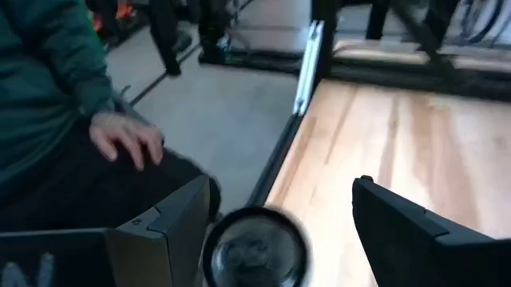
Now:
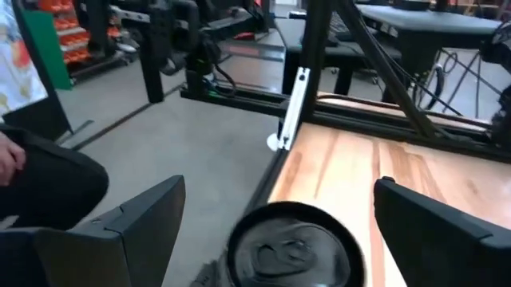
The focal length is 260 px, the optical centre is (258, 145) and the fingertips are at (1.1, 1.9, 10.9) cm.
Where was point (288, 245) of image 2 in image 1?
[251, 245]
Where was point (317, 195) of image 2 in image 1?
[328, 160]
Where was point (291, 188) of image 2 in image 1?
[304, 154]
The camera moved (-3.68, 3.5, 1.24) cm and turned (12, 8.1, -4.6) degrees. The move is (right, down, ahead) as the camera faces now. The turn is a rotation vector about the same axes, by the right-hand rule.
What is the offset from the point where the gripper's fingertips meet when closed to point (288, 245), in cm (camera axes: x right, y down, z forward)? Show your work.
Match in image 1: (251, 245)
Lens distortion: small
Corrected for the turn = (251, 245) rotated by (-12, -8.1, 4.6) degrees = (199, 314)
Disparity in x = 199 - 288 = -89 px
Pixels from centre = 199 - 258 = -59 px
Depth = (focal length * move right - pixels from centre * move ahead) / disparity = (260 * (-3.68) - (-59) * 1.24) / (-89) = (-956.8 - (-73.16)) / (-89) = -883.64 / (-89) = 9.9 cm
Right of the camera = (x - centre x) * depth / focal length = (288 - 258) * 9.9 / 260 = 1.1 cm
Down from the camera = (y - centre y) * depth / focal length = (245 - 145) * 9.9 / 260 = 3.8 cm
From the fingertips = (right, down, depth) - fingertips = (1.1, 3.8, 9.9) - (1.1, 1.9, 10.9) = (0.0, 1.9, -1.0) cm
Would closing now pinch that exact spot? maybe
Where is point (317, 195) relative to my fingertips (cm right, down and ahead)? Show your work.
Match in image 1: (328, 160)
Lens distortion: small
Corrected for the turn = (328, 160) rotated by (-12, -8.1, 4.6) degrees = (288, 219)
Disparity in x = 288 - 317 = -29 px
Pixels from centre = 288 - 258 = 30 px
Depth = (focal length * move right - pixels from centre * move ahead) / disparity = (260 * (-3.68) - 30 * 1.24) / (-29) = (-956.8 - 37.2) / (-29) = -994 / (-29) = 34.3 cm
Right of the camera = (x - centre x) * depth / focal length = (317 - 258) * 34.3 / 260 = 7.8 cm
Down from the camera = (y - centre y) * depth / focal length = (195 - 145) * 34.3 / 260 = 6.6 cm
From the fingertips = (right, down, depth) - fingertips = (7.8, 6.6, 34.3) - (1.1, 1.9, 10.9) = (6.7, 4.7, 23.4) cm
Would closing now pinch that exact spot? no
